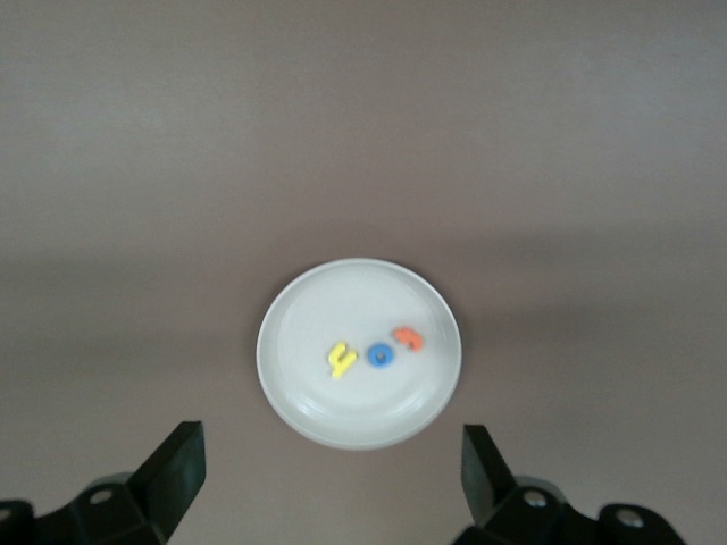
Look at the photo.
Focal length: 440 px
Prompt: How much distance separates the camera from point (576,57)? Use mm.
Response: 386mm.

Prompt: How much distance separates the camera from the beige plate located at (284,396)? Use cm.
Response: 44cm.

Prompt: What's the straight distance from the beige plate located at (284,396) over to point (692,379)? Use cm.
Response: 43cm.

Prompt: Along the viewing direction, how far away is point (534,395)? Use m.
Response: 0.46m.

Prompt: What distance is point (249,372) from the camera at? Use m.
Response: 0.45m.

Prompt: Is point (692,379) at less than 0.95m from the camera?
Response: Yes.

